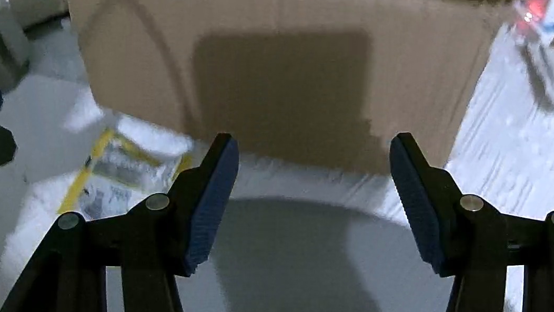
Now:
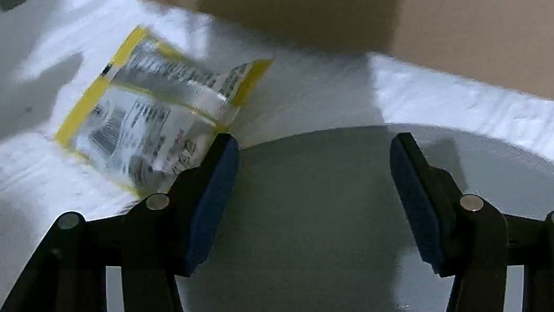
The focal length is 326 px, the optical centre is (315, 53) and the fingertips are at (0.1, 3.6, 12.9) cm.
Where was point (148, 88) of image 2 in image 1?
[119, 177]
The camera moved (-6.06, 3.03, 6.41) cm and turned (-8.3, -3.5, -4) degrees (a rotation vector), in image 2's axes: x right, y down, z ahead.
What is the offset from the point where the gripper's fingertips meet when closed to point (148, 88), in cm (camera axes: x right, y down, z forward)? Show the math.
Same point in image 1: (119, 177)
Lens distortion: too large to triangulate
Depth by eye ≈ 13.8 cm
Right of the camera ≈ -7.8 cm
Down from the camera ≈ 1.7 cm
From the fingertips = (right, down, depth) − fingertips = (-7.8, 1.7, 13.8) − (0.1, 3.6, 12.9) = (-7.9, -1.9, 0.9) cm
Between the fingers? no
